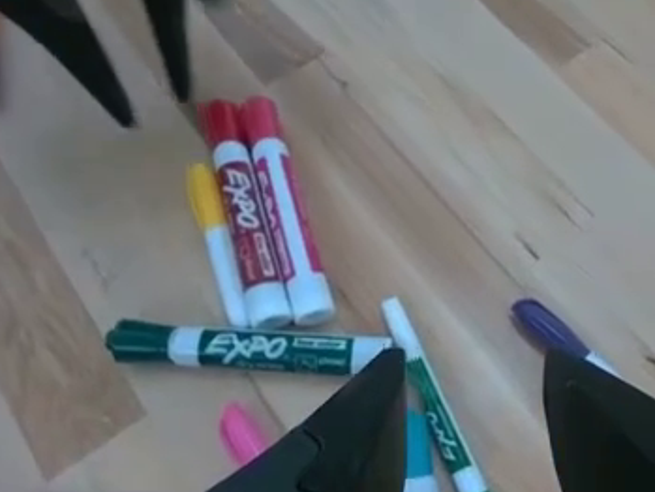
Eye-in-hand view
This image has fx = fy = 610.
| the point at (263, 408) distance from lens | 0.27 meters |
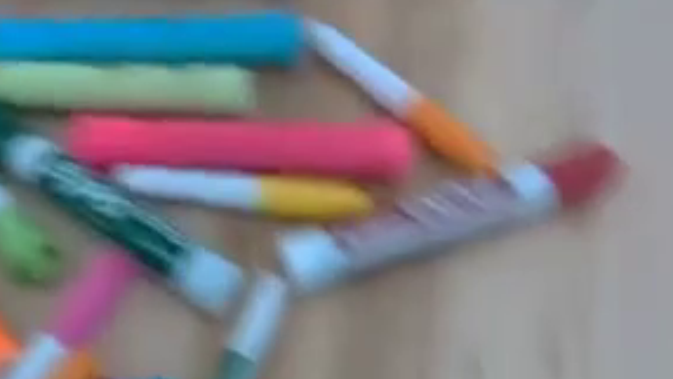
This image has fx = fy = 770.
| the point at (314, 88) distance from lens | 0.30 meters |
